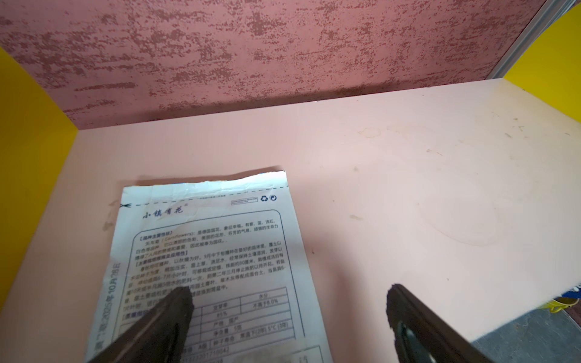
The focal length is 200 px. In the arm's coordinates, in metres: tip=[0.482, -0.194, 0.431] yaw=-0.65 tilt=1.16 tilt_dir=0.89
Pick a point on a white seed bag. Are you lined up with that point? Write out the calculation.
White seed bag: at (208, 245)
Going straight down, the gripper lands at: (287, 299)
Offset right in the image ≈ -0.045 m
Offset up in the image ≈ 0.024 m
Image right, in the arm's axes = (cos(yaw), sin(yaw)) = (cos(-0.65), sin(-0.65)) = (0.796, -0.605)
Image up, in the arm's axes = (-sin(yaw), cos(yaw)) = (0.605, 0.796)
Move = offset right × image right + offset up × image up = -0.045 × (0.796, -0.605) + 0.024 × (0.605, 0.796) = (-0.021, 0.046) m
New position = tip + move = (0.482, -0.194) + (-0.021, 0.046) = (0.461, -0.148) m
Length of the move = √((-0.021)² + 0.046²) = 0.051 m
Lined up (within 0.02 m)? 0.051 ≥ 0.02, so no
